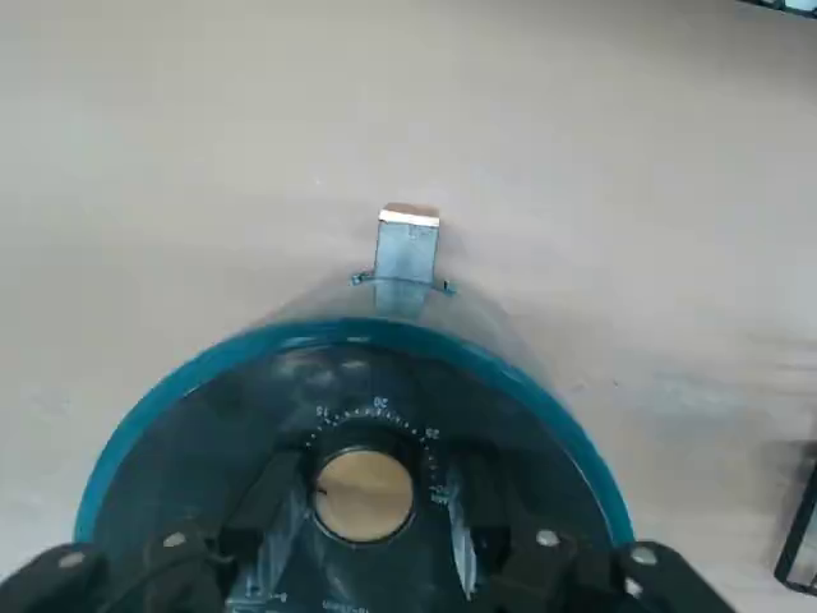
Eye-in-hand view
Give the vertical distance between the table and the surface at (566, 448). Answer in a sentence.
Its height is 0.261 m.
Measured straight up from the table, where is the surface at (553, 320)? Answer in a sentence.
It's 0.000 m up.
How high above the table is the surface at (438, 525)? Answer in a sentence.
It's 0.263 m up.
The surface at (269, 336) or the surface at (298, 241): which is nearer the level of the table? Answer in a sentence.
The surface at (298, 241) is lower.
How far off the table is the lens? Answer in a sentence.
The camera is at 0.425 m.
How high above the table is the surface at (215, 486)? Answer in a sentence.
It's 0.264 m up.
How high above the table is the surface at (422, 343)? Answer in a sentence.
It's 0.262 m up.
